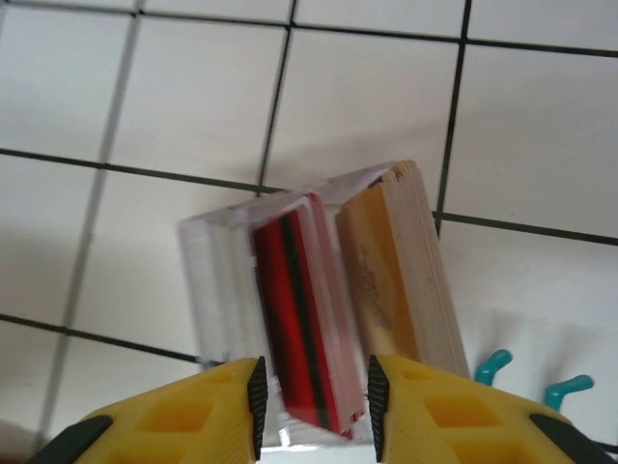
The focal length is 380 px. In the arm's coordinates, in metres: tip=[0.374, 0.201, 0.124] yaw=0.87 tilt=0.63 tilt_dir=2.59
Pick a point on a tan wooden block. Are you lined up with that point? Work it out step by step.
Tan wooden block: at (391, 271)
Going straight down, the gripper lands at: (331, 349)
Error right in the image ≈ 0.022 m
Error up in the image ≈ 0.028 m
Image right, in the arm's axes = (cos(yaw), sin(yaw)) = (cos(0.87), sin(0.87)) = (0.645, 0.764)
Image up, in the arm's axes = (-sin(yaw), cos(yaw)) = (-0.764, 0.645)
Move = error right · image right + error up · image up = 0.022 · (0.645, 0.764) + 0.028 · (-0.764, 0.645) = (-0.007, 0.035) m
Goal = tip + move = (0.374, 0.201) + (-0.007, 0.035) = (0.367, 0.236) m
Distance to move = √((-0.007)² + 0.035²) = 0.036 m
Lined up (within 0.02 m)? 0.036 ≥ 0.02, so no
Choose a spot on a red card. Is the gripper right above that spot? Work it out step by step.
Red card: at (297, 319)
Going straight down, the gripper lands at: (331, 349)
Error right in the image ≈ -0.013 m
Error up in the image ≈ 0.011 m
Image right, in the arm's axes = (cos(yaw), sin(yaw)) = (cos(0.87), sin(0.87)) = (0.645, 0.764)
Image up, in the arm's axes = (-sin(yaw), cos(yaw)) = (-0.764, 0.645)
Move = error right · image right + error up · image up = -0.013 · (0.645, 0.764) + 0.011 · (-0.764, 0.645) = (-0.017, -0.003) m
Goal = tip + move = (0.374, 0.201) + (-0.017, -0.003) = (0.357, 0.198) m
Distance to move = √((-0.017)² + (-0.003)²) = 0.017 m
Lined up (within 0.02 m)? 0.017 < 0.02, so yes
